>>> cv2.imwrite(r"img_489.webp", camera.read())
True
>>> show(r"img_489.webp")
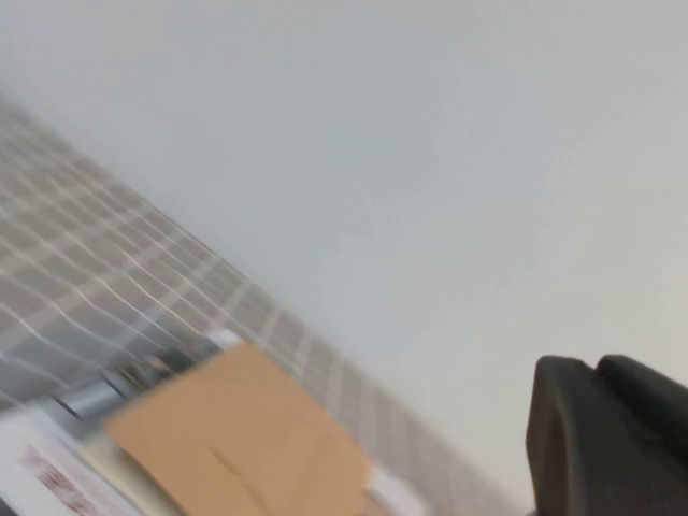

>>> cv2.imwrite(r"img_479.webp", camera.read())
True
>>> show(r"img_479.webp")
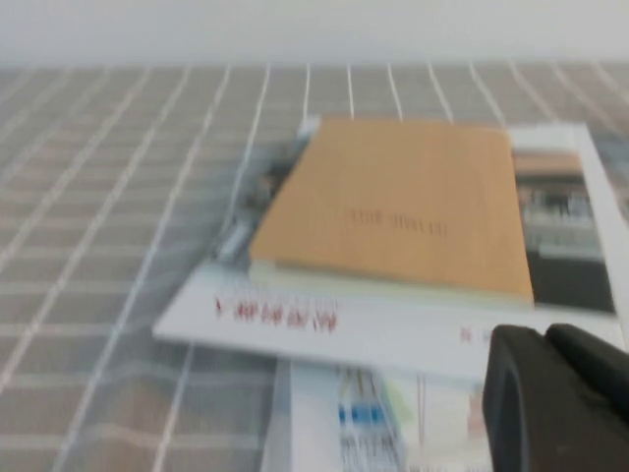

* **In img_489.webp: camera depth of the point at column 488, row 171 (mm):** 702
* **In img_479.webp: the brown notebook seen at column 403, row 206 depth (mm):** 345
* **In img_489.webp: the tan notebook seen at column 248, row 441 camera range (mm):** 372
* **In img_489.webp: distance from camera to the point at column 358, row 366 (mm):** 784
